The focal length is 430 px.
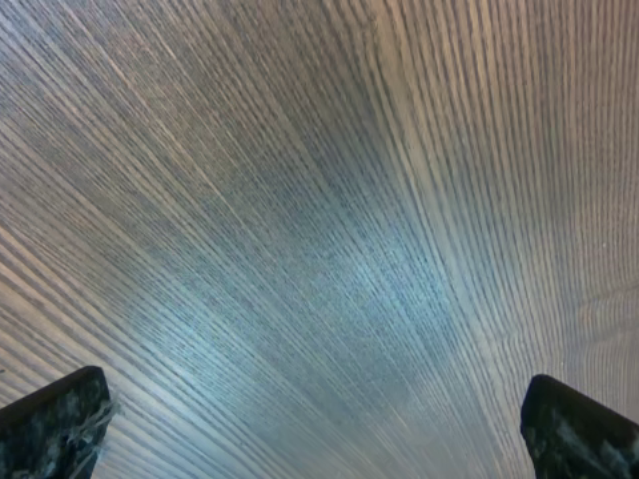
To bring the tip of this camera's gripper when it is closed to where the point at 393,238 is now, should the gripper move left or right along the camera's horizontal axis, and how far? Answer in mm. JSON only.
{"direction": "right", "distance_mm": 28}

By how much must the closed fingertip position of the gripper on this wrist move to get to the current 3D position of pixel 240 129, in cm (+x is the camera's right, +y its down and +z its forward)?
(-2.3, -6.7, 3.3)

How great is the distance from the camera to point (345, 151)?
0.453ft

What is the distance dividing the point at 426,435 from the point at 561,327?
107mm

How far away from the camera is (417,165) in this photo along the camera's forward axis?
0.476 ft

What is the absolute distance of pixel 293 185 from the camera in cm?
14.3

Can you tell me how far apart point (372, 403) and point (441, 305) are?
78mm

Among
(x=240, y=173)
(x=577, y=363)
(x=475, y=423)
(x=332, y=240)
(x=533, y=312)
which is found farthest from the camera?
(x=475, y=423)

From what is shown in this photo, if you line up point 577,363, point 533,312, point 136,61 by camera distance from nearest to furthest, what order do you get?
1. point 136,61
2. point 533,312
3. point 577,363

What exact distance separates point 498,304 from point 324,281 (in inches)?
3.34

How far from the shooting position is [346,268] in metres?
0.169

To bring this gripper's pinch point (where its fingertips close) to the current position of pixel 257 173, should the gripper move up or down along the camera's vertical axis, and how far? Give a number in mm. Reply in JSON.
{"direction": "up", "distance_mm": 55}

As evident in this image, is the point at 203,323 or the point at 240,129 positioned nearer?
the point at 240,129

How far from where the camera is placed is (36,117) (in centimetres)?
11.8

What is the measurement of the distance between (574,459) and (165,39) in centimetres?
13.0

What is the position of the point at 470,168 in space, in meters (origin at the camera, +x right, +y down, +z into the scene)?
(0.052, -0.025, 0.149)

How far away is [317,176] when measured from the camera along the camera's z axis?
142 millimetres

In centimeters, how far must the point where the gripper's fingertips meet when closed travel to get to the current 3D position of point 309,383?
12.4

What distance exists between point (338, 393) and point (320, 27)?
0.174 m

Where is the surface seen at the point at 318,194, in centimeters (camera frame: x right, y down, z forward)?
(0.0, -1.5, 14.6)

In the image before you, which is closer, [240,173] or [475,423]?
[240,173]

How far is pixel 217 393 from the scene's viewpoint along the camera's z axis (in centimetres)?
20.7

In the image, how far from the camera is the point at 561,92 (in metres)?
0.136

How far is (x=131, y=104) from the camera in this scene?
0.119 m

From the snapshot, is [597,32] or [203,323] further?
[203,323]

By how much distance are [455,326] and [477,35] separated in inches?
5.06

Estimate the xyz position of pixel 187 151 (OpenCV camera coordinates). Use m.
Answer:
(-0.040, -0.027, 0.130)
